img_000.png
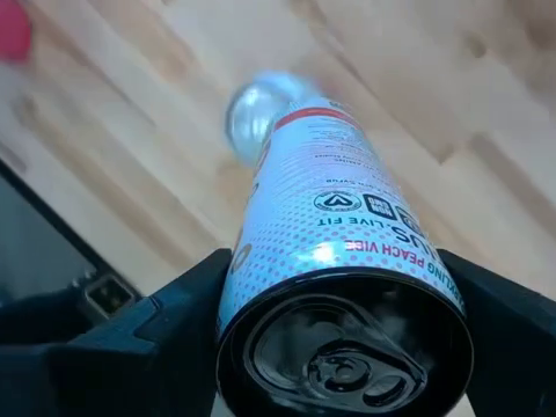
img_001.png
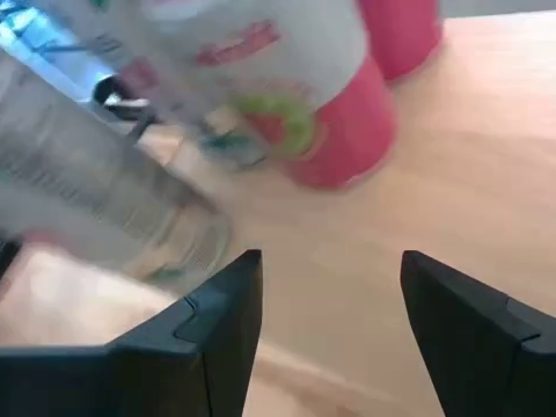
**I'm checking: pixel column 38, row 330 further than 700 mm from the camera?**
No.

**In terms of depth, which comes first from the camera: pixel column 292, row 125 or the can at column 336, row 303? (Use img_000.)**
The can at column 336, row 303.

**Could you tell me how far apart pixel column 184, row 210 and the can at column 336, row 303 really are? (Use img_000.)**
~372 mm.

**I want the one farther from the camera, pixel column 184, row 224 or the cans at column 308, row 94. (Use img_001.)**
Pixel column 184, row 224.

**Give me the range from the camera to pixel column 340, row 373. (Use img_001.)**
~149 mm.

